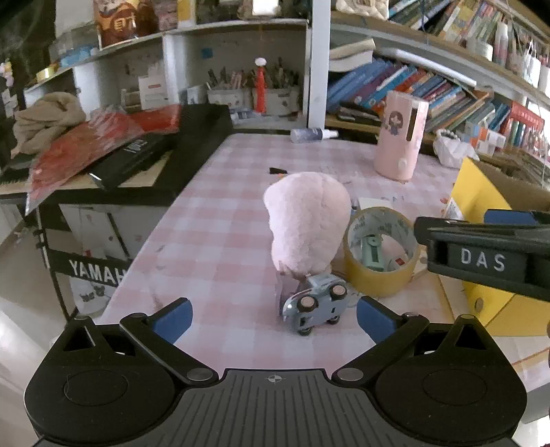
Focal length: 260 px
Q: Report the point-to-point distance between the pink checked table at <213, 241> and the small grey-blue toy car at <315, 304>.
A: ~163 millimetres
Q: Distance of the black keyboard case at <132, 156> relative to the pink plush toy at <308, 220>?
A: approx 369 millimetres
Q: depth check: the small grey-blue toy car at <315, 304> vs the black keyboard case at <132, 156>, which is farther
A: The black keyboard case, it's more distant.
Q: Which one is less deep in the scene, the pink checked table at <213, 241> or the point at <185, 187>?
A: It's the pink checked table at <213, 241>.
